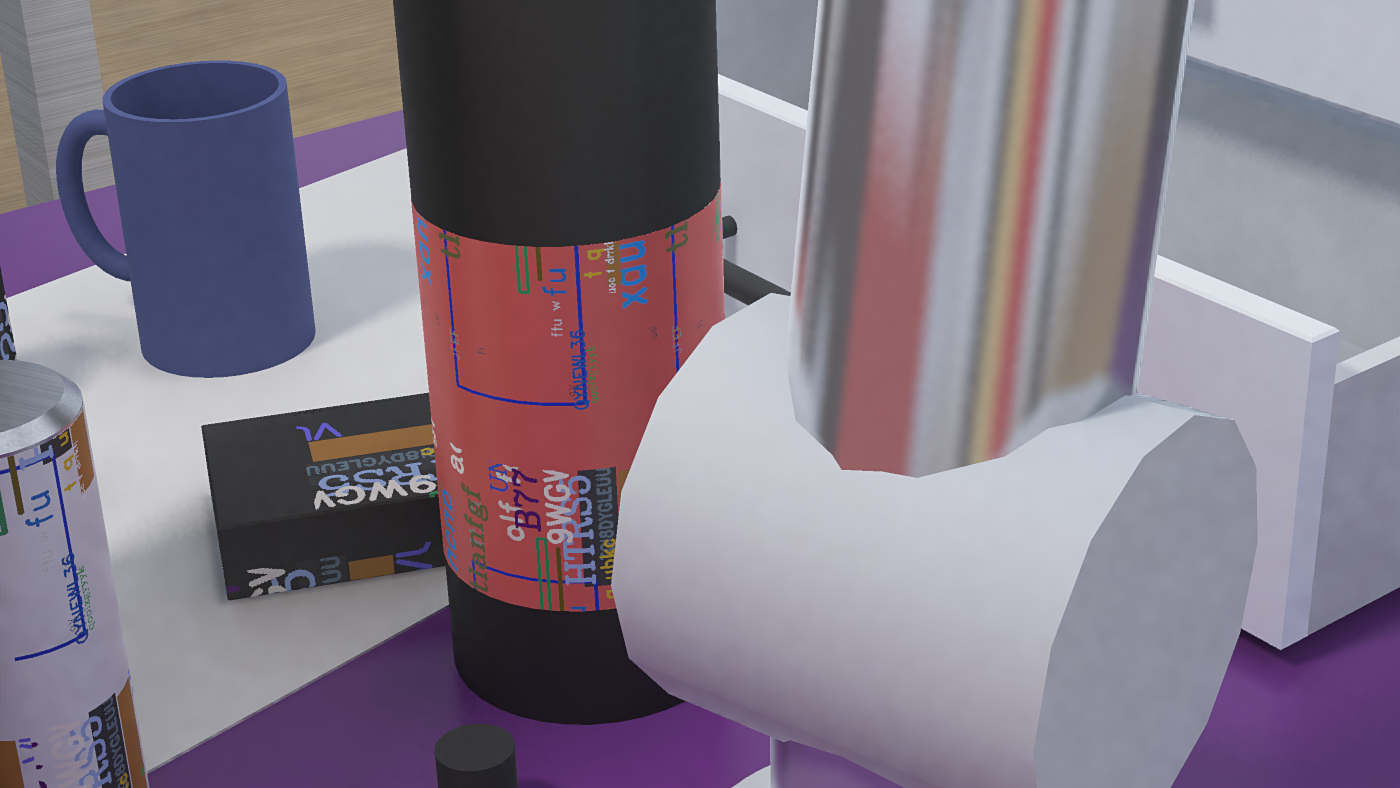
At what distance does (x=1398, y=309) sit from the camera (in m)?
0.856

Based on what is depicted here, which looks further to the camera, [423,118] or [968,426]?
[423,118]

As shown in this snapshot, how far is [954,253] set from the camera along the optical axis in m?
0.460

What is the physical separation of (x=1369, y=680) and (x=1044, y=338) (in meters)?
0.281

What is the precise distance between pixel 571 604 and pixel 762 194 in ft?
0.759

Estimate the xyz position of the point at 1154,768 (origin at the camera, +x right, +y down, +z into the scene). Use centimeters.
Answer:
(10.1, 8.3, 51.3)

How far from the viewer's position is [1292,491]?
0.674m

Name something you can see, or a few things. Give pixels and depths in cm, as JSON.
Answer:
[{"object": "box", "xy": [325, 495], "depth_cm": 75.7}]

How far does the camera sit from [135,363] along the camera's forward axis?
0.913m

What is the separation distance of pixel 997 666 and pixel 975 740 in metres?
0.018

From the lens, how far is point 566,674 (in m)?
0.679

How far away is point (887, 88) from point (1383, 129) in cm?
62.3

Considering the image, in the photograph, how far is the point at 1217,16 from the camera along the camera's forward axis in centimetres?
82.5

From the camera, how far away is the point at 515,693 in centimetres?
68.8

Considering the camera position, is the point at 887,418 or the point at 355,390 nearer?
the point at 887,418

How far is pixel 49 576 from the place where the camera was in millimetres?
592

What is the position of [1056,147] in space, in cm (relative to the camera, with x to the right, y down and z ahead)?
(7.0, -4.8, 45.3)

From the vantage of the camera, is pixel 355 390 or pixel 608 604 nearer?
pixel 608 604
